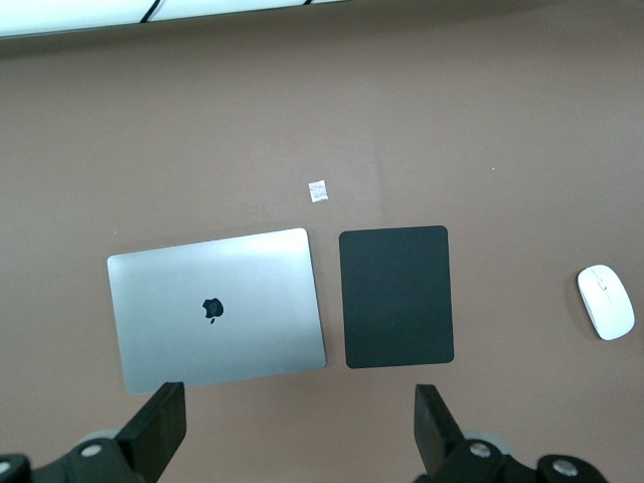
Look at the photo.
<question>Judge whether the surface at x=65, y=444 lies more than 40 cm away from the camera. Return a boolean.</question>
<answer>true</answer>
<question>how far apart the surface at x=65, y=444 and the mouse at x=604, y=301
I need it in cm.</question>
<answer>I'd say 83.5 cm.</answer>
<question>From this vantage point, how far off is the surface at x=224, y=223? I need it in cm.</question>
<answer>Roughly 58.7 cm.</answer>
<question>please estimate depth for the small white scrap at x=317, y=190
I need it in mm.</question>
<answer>Its depth is about 586 mm.</answer>
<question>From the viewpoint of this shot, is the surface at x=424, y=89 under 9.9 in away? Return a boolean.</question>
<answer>false</answer>
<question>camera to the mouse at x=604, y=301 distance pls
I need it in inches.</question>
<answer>Looks like 22.3 in.</answer>
